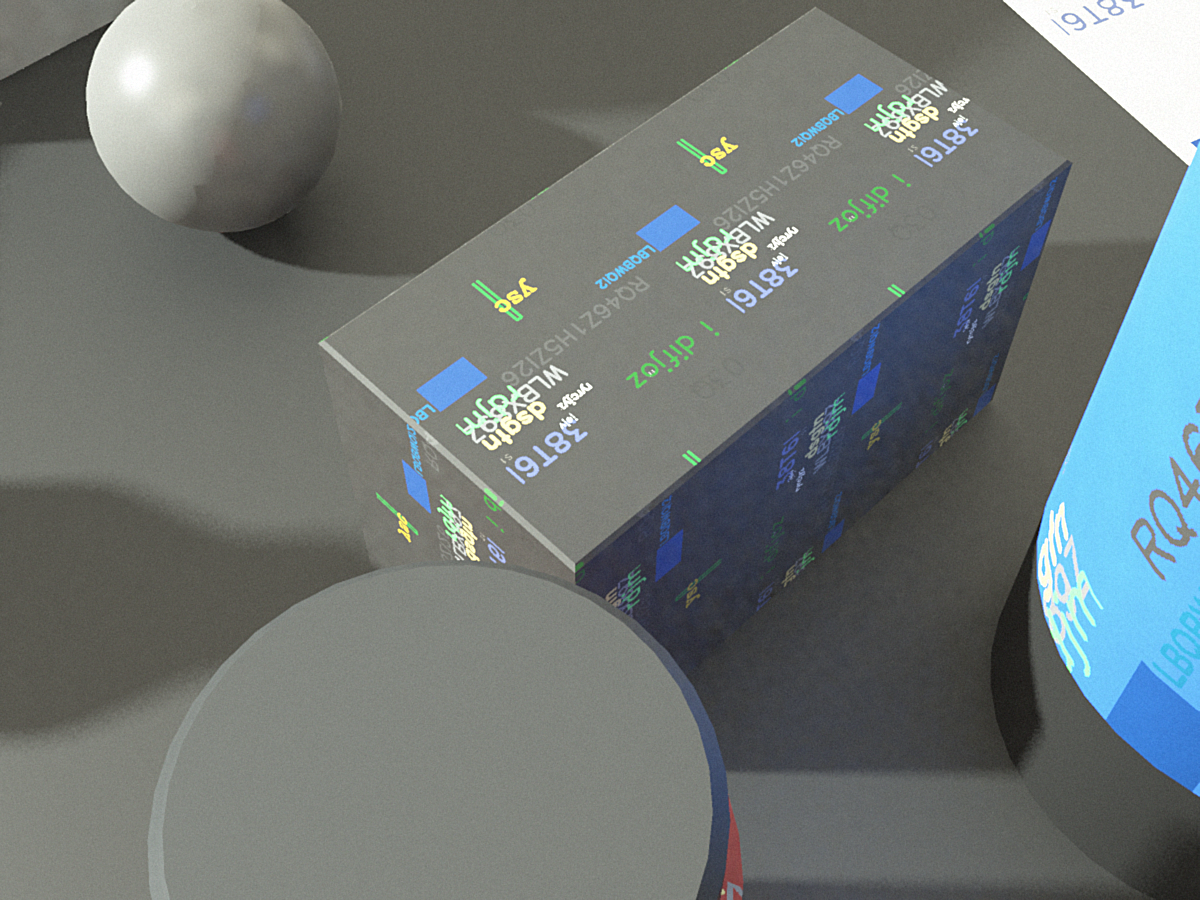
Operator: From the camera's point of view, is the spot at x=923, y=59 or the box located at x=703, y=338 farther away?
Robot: spot at x=923, y=59
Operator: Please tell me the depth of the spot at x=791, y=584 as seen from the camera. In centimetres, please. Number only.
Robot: 30.7
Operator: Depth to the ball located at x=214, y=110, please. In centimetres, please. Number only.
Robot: 32.3
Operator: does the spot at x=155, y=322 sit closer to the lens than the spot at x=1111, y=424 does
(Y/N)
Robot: N.
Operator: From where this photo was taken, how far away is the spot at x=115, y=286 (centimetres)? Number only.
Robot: 35.5
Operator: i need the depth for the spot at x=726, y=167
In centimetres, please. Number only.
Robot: 27.5
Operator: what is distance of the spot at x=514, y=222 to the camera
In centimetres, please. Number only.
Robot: 26.7
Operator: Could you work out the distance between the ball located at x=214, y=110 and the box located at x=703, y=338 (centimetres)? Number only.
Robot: 13.3
